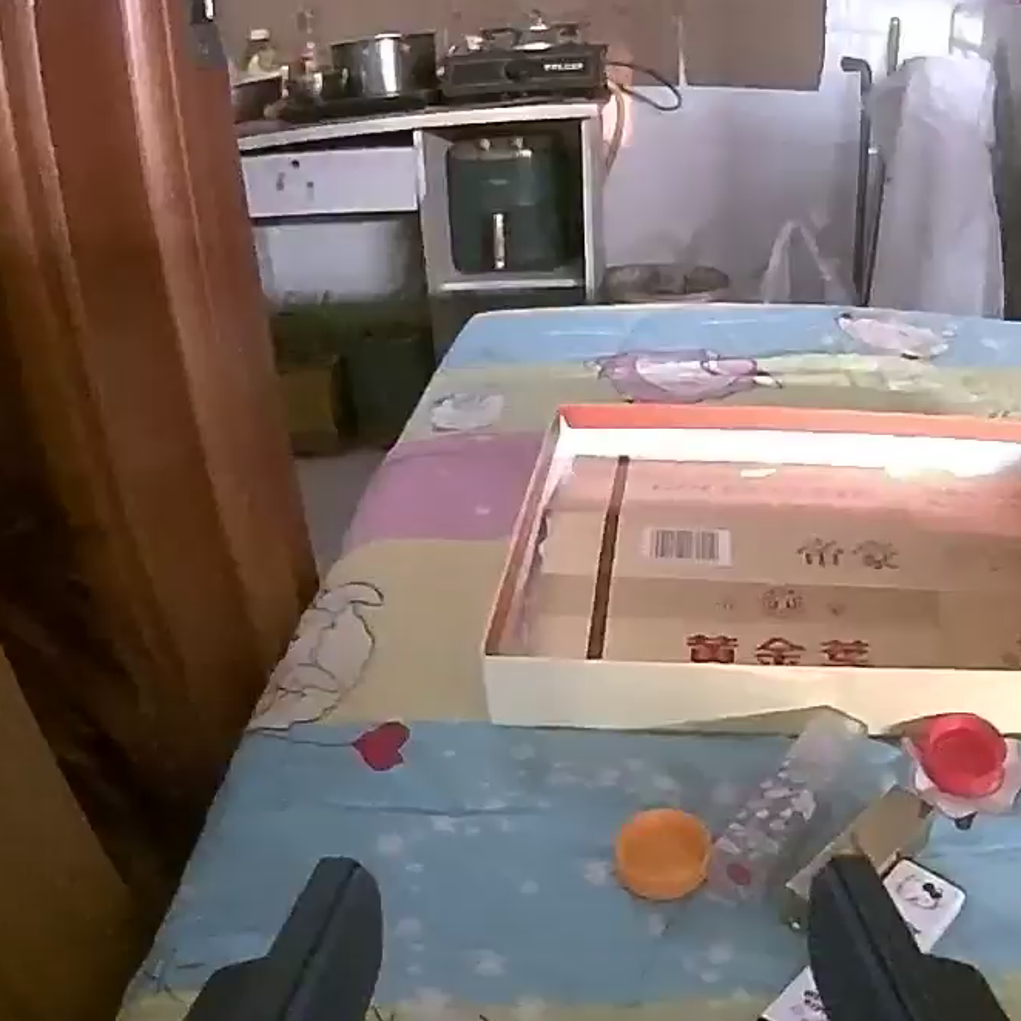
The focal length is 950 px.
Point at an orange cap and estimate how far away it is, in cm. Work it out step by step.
Pixel: (660, 850)
Edge pixels: (614, 855), (711, 855)
Apparent size = 711 − 614 = 97 px
Physical size ≈ 3.1 cm
Depth = focal length × physical size / apparent size = 950 × 3.1 / 97 = 30.4 cm
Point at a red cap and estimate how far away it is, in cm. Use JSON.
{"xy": [961, 750], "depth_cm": 32.3}
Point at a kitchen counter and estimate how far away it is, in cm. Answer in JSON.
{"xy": [411, 121], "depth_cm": 156.3}
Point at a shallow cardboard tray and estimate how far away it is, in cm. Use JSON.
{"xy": [853, 704], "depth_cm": 33.5}
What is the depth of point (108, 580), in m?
0.30
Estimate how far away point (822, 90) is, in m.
1.93
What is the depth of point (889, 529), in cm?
44.7
